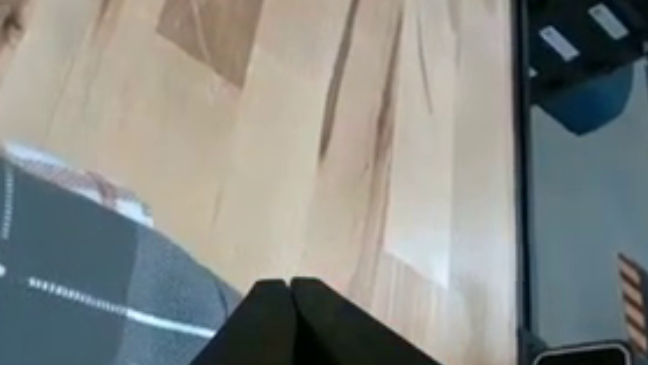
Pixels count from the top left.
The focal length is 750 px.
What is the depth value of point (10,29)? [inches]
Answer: approx. 9.3 inches
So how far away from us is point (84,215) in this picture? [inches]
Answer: approx. 9.1 inches
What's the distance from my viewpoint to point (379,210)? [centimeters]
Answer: approx. 34.7 centimeters
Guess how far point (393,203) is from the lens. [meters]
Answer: approx. 0.358 meters
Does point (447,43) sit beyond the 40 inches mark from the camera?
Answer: no
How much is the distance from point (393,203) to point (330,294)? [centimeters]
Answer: approx. 26.0 centimeters
